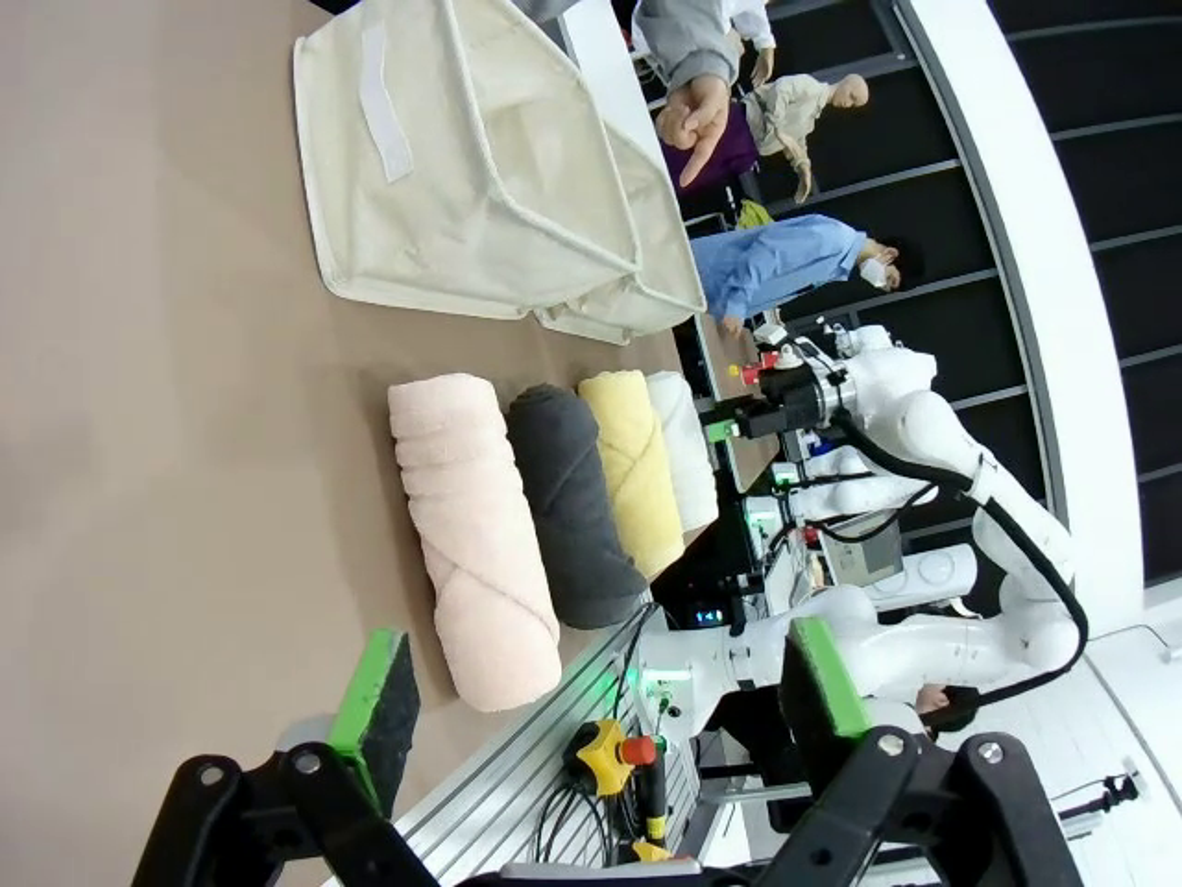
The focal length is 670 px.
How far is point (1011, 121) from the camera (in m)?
3.206
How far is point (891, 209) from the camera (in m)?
3.736
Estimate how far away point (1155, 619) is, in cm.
321.7
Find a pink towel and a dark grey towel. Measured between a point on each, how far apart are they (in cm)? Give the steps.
Pink towel: at (470, 509), depth ≈ 40.1 cm
Dark grey towel: at (597, 586), depth ≈ 54.0 cm
Offset across the image ≈ 10.9 cm
Depth offset = 54.0 − 40.1 = 13.9 cm
Total distance = √(offset across the image² + depth offset²) = √(10.9² + 13.9²) = 17.7 cm
